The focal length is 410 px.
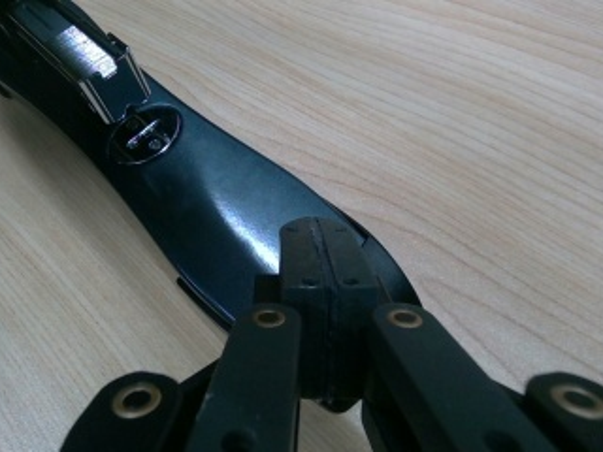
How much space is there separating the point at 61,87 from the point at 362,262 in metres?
0.142

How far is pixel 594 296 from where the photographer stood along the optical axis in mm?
123

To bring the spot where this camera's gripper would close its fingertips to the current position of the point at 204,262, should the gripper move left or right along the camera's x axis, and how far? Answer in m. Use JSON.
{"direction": "left", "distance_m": 0.031}

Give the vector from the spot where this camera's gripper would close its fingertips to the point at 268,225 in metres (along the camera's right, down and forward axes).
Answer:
(-0.012, -0.007, 0.009)

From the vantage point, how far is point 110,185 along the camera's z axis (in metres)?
0.152

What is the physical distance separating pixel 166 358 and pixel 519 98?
6.12 inches

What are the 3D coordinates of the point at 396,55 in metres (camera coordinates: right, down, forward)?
(0.040, -0.071, 0.173)

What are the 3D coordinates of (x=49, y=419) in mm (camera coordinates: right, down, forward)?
(-74, 57, 115)

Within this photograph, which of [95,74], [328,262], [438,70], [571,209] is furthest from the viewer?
[438,70]

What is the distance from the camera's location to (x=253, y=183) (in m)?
0.130

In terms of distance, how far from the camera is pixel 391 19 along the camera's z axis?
18.4 cm

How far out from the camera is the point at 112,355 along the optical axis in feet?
0.403

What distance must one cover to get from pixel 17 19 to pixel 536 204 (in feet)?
0.607

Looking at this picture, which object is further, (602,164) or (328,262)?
(602,164)

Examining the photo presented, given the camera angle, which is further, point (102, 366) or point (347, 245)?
point (102, 366)

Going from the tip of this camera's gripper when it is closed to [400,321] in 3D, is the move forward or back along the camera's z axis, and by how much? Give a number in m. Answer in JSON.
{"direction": "back", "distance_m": 0.051}

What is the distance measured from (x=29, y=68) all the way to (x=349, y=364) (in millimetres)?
168

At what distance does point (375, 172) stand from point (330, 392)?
9.2 cm

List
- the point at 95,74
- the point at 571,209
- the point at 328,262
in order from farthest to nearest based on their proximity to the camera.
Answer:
the point at 571,209
the point at 95,74
the point at 328,262

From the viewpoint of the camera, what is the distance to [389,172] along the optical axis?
14.7cm

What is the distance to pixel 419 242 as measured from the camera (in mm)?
134

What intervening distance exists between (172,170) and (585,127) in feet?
0.477

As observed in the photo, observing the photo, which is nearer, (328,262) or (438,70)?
(328,262)

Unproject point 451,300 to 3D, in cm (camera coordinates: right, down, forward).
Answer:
(4.4, 2.2, 12.5)

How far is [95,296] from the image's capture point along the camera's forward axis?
0.132 m

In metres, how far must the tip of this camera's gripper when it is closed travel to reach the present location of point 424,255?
0.041

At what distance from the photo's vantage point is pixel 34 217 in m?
0.148
